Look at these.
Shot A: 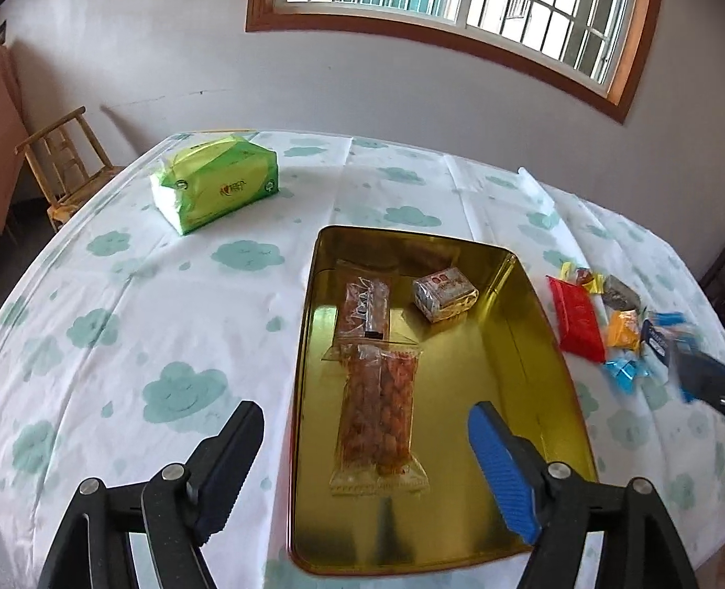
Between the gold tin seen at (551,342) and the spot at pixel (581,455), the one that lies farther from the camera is the gold tin seen at (551,342).
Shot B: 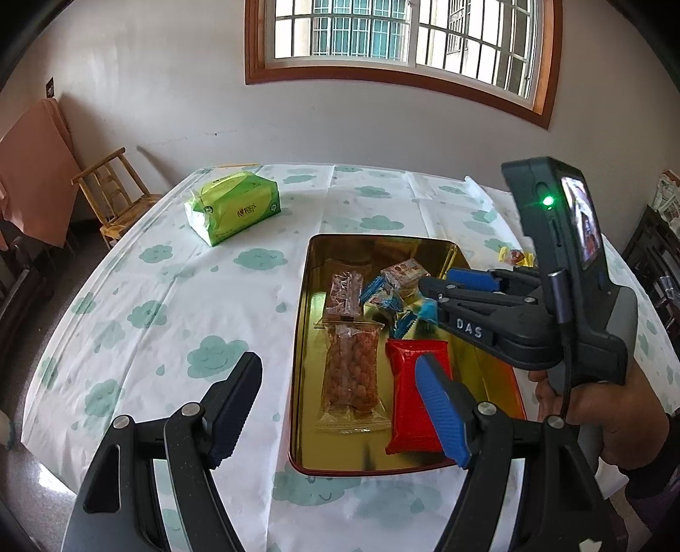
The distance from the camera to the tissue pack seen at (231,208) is 14 inches.
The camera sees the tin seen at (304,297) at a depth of 9 inches.
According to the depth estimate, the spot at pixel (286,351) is 9 inches from the camera.
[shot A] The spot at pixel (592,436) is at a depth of 8 inches.
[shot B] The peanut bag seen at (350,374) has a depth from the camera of 8 inches.
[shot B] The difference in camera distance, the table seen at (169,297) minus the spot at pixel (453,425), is 8 inches.
